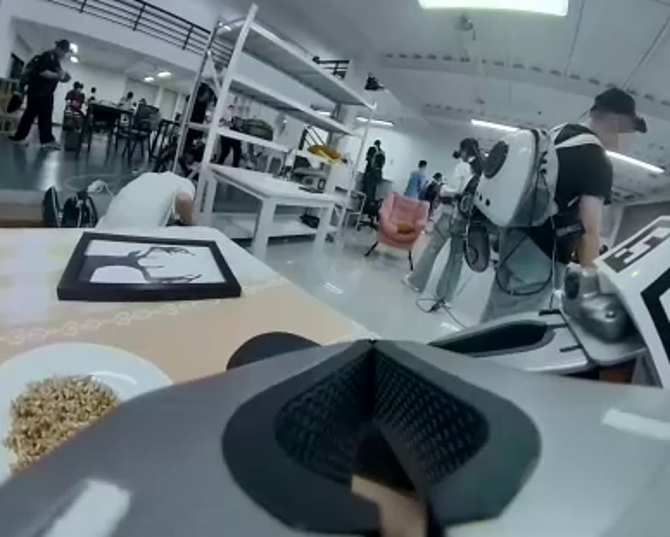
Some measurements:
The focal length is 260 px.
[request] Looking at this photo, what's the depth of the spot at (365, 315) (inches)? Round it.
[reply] Roughly 75in from the viewpoint.
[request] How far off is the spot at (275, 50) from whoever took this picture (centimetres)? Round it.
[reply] It's roughly 167cm from the lens.
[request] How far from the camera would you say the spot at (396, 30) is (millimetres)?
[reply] Maybe 2186mm.
